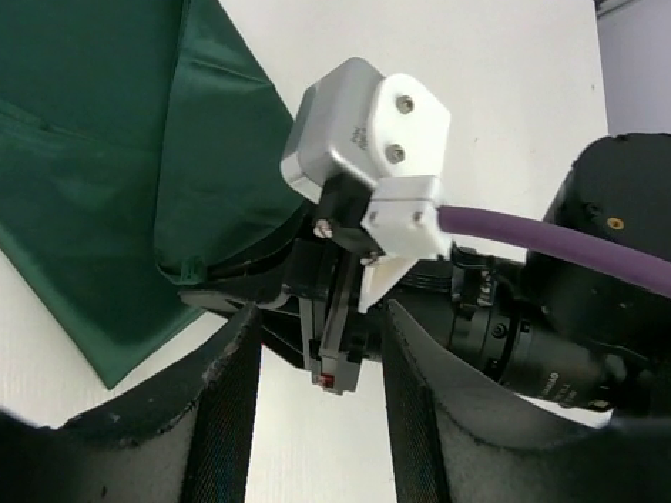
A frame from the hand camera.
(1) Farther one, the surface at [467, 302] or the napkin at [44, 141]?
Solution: The napkin at [44, 141], it's more distant.
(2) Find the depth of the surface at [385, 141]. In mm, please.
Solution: Estimated at 163 millimetres.
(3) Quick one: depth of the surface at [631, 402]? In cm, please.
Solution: 22.4 centimetres from the camera.
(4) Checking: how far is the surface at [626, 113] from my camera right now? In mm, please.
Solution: Around 822 millimetres.
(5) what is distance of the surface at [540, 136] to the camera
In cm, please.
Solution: Estimated at 68.5 centimetres.
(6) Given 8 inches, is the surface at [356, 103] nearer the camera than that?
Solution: yes
